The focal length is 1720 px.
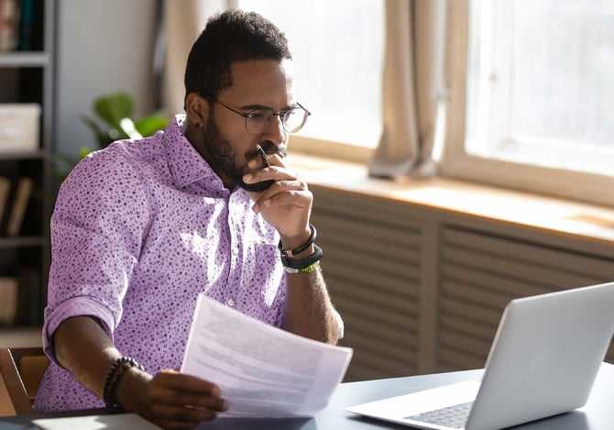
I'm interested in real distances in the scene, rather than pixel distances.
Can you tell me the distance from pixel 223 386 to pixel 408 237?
10.7 feet

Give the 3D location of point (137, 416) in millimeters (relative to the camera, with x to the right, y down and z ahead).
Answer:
(-246, 292, 2483)

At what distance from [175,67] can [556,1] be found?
225cm

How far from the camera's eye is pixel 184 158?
3.22m

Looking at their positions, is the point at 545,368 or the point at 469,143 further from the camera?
the point at 469,143

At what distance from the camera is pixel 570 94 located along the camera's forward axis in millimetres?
5468

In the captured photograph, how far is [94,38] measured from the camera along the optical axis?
7207 millimetres

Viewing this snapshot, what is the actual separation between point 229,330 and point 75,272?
68cm

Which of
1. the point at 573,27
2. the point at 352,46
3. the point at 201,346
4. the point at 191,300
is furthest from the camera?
the point at 352,46

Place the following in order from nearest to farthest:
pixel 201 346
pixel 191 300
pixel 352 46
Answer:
pixel 201 346, pixel 191 300, pixel 352 46

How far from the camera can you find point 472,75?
587 cm

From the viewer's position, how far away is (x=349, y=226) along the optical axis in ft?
19.0

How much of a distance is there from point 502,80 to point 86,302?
3263 mm

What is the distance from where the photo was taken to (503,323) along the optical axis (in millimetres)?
2356

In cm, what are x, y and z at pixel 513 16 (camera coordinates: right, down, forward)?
(68, -66, 568)

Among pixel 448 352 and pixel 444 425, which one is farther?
pixel 448 352

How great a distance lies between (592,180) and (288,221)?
2.42m

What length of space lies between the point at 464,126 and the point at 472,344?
0.97 m

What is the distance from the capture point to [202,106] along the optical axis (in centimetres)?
325

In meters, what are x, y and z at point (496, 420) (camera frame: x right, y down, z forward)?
(0.28, 0.30, 2.50)

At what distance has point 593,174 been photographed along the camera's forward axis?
538 centimetres

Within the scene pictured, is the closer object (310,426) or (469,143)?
(310,426)

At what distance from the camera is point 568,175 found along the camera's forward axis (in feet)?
18.0
